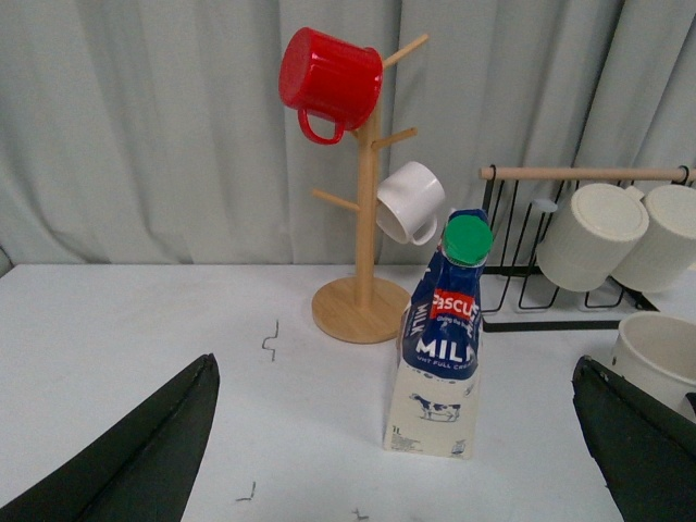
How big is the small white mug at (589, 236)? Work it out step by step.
Physical size ≈ 12.7 cm
Opposite edges: (552, 280), (632, 187)
Size in the image = √((632 − 552)² + (280 − 187)²) = 123 px
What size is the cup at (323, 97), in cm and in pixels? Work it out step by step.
Physical size ≈ 8.3 cm
Opposite edges: (310, 139), (342, 42)
Size in the image = √((342 − 310)² + (139 − 42)²) = 102 px
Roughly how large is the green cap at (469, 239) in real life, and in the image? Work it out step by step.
Physical size ≈ 3.0 cm
Opposite edges: (443, 239), (492, 239)
Size in the image = 492 − 443 = 49 px
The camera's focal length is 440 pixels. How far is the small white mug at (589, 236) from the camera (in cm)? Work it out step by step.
Depth = focal length × physical size ÷ size in the image = 440 × 12.7 ÷ 123 = 45.4 cm
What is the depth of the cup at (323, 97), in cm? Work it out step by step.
Depth = focal length × physical size ÷ size in the image = 440 × 8.3 ÷ 102 = 35.8 cm
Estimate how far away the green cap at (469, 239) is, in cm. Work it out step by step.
Depth = focal length × physical size ÷ size in the image = 440 × 3.0 ÷ 49 = 26.9 cm
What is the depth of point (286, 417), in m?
0.405
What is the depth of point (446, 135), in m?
0.508
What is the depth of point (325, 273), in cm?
61.6
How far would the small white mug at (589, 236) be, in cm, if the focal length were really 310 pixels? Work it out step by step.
Depth = focal length × physical size ÷ size in the image = 310 × 12.7 ÷ 123 = 32.0 cm
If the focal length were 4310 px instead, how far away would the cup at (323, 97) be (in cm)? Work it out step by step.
Depth = focal length × physical size ÷ size in the image = 4310 × 8.3 ÷ 102 = 350.7 cm
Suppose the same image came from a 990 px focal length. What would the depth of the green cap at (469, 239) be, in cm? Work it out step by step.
Depth = focal length × physical size ÷ size in the image = 990 × 3.0 ÷ 49 = 60.6 cm
